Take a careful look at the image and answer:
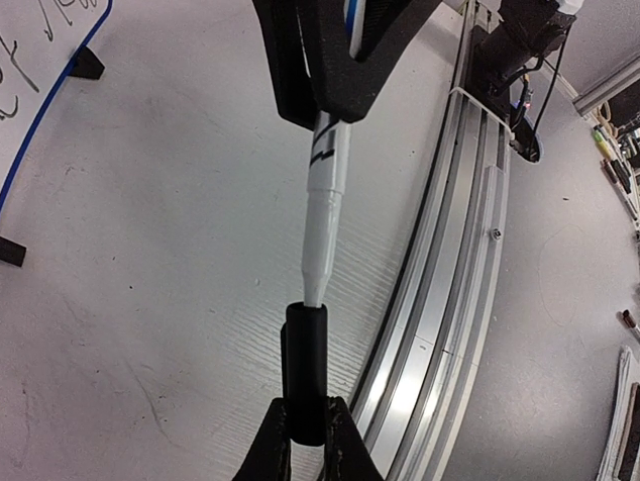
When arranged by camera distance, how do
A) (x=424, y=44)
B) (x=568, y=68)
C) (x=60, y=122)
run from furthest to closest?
(x=568, y=68) > (x=424, y=44) > (x=60, y=122)

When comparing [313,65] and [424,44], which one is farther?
[424,44]

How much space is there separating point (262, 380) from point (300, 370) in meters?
0.129

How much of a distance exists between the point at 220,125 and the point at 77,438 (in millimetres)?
239

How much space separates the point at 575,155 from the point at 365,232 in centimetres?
45.8

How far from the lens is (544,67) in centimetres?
50.9

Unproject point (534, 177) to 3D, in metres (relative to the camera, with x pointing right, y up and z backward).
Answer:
(0.267, 0.077, -0.367)

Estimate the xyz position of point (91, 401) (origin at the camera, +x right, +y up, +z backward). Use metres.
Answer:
(-0.135, -0.097, -0.158)

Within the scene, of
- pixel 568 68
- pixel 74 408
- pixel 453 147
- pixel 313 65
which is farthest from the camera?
pixel 568 68

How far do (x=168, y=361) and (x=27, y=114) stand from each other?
0.185m

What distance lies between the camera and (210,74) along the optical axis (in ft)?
0.836

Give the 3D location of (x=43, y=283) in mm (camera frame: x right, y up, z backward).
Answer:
(-173, -28, -166)

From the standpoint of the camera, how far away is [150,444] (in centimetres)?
16.4

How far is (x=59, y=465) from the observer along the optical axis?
0.135 meters

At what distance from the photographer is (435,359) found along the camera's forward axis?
238 mm

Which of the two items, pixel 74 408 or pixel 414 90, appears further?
pixel 414 90

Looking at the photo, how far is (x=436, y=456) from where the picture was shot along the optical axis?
8.30 inches

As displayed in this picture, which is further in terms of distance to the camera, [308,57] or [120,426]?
[120,426]

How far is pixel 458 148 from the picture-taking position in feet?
1.069

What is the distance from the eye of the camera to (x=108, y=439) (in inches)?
6.09

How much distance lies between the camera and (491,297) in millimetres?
275

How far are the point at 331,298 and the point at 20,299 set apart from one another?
0.211m

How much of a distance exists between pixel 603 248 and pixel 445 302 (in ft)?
1.203
